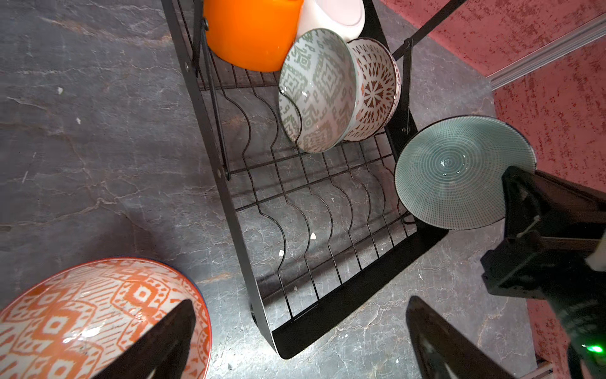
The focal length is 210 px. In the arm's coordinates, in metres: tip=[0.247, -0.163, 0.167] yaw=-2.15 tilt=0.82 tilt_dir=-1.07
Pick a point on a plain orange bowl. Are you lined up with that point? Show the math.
Plain orange bowl: pixel (249, 32)
Spot straight below the gripper: (232, 271)
Gap right in the picture ≈ -0.011 m, ignoring height (the point only appears right of the landing spot because of the viewpoint)
Gap up in the picture ≈ 0.222 m
Picture right, in the arm's axes = (cos(yaw), sin(yaw)) = (cos(-2.15), sin(-2.15)) = (-0.547, -0.837)
Picture up, in the arm's axes = (-sin(yaw), cos(yaw)) = (0.837, -0.547)
Move = gap right · picture right + gap up · picture up = -0.011 · (-0.547, -0.837) + 0.222 · (0.837, -0.547) = (0.192, -0.112) m
Target = tip + move = (0.247, -0.163) + (0.192, -0.112) = (0.439, -0.275) m
Distance to move = √(0.192² + (-0.112)²) = 0.222 m
Lined up (within 0.02 m)? 0.222 ≥ 0.02, so no
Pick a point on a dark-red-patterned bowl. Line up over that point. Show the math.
Dark-red-patterned bowl: pixel (377, 88)
Spot straight below the gripper: (232, 271)
Gap right in the picture ≈ 0.141 m
Gap up in the picture ≈ 0.197 m
Picture right, in the arm's axes = (cos(yaw), sin(yaw)) = (cos(-2.15), sin(-2.15)) = (-0.547, -0.837)
Picture up, in the arm's axes = (-sin(yaw), cos(yaw)) = (0.837, -0.547)
Move = gap right · picture right + gap up · picture up = 0.141 · (-0.547, -0.837) + 0.197 · (0.837, -0.547) = (0.088, -0.226) m
Target = tip + move = (0.247, -0.163) + (0.088, -0.226) = (0.335, -0.389) m
Distance to move = √(0.088² + (-0.226)²) = 0.243 m
Lined up before the move (within 0.02 m)? 0.243 ≥ 0.02, so no
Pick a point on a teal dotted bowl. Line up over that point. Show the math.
Teal dotted bowl: pixel (459, 171)
Spot straight below the gripper: (232, 271)
Gap right in the picture ≈ 0.211 m
Gap up in the picture ≈ 0.098 m
Picture right, in the arm's axes = (cos(yaw), sin(yaw)) = (cos(-2.15), sin(-2.15)) = (-0.547, -0.837)
Picture up, in the arm's axes = (-sin(yaw), cos(yaw)) = (0.837, -0.547)
Move = gap right · picture right + gap up · picture up = 0.211 · (-0.547, -0.837) + 0.098 · (0.837, -0.547) = (-0.033, -0.230) m
Target = tip + move = (0.247, -0.163) + (-0.033, -0.230) = (0.214, -0.393) m
Distance to move = √((-0.033)² + (-0.230)²) = 0.232 m
Lined up before the move (within 0.02 m)? 0.232 ≥ 0.02, so no
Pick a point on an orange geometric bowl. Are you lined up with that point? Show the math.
Orange geometric bowl: pixel (82, 315)
Spot straight below the gripper: (232, 271)
Gap right in the picture ≈ -0.109 m
Gap up in the picture ≈ -0.019 m
Picture right, in the arm's axes = (cos(yaw), sin(yaw)) = (cos(-2.15), sin(-2.15)) = (-0.547, -0.837)
Picture up, in the arm's axes = (-sin(yaw), cos(yaw)) = (0.837, -0.547)
Move = gap right · picture right + gap up · picture up = -0.109 · (-0.547, -0.837) + (-0.019) · (0.837, -0.547) = (0.044, 0.102) m
Target = tip + move = (0.247, -0.163) + (0.044, 0.102) = (0.291, -0.061) m
Distance to move = √(0.044² + 0.102²) = 0.111 m
Lined up (within 0.02 m)? 0.111 ≥ 0.02, so no
